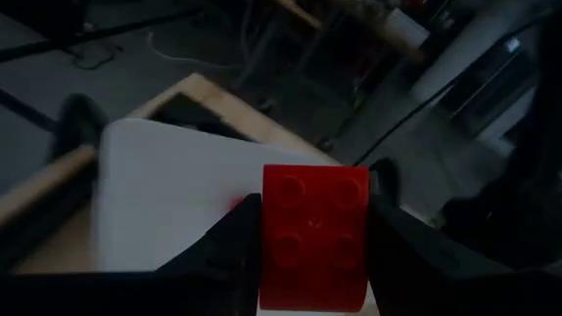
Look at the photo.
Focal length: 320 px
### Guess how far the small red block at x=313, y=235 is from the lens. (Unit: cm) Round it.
9

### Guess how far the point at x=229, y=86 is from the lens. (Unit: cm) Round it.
238

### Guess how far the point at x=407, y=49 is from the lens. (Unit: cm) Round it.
202

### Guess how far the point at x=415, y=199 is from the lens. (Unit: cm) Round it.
273

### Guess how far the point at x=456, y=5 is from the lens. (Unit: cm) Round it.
406

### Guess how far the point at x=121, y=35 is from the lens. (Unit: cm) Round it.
210

